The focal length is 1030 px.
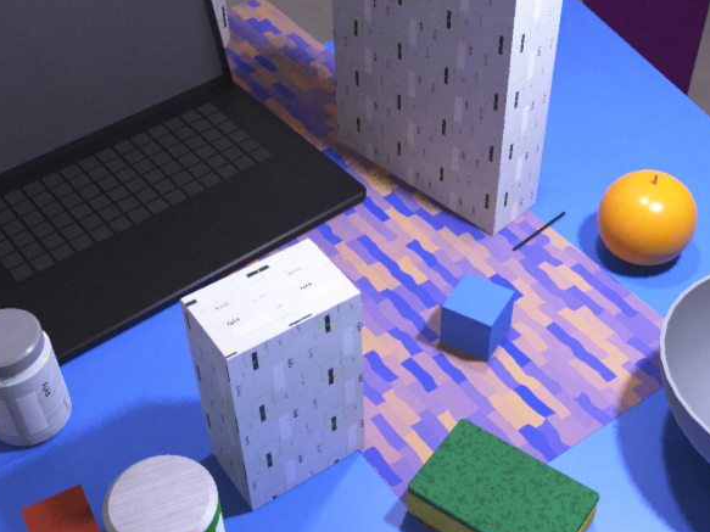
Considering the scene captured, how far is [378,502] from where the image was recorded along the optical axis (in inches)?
28.50

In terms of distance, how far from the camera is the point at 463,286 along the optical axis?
2.659 feet

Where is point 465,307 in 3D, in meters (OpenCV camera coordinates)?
(0.086, 0.032, 0.795)

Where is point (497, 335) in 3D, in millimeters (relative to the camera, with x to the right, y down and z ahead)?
(112, 54, 807)

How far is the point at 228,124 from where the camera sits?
1015 mm

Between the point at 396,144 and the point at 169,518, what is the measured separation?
0.468 meters

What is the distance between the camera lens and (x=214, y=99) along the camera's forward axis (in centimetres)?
104.8

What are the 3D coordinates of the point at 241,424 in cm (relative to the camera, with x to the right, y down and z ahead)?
(-7.2, 10.0, 65.1)

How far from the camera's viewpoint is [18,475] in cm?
74.7

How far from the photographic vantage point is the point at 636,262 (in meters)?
0.860

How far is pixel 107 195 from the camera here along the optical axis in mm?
945

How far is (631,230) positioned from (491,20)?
209mm

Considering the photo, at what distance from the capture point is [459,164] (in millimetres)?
894

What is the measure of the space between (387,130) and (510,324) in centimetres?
22.6

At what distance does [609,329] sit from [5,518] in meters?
0.481

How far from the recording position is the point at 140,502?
58.8cm

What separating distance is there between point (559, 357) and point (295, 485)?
235 millimetres
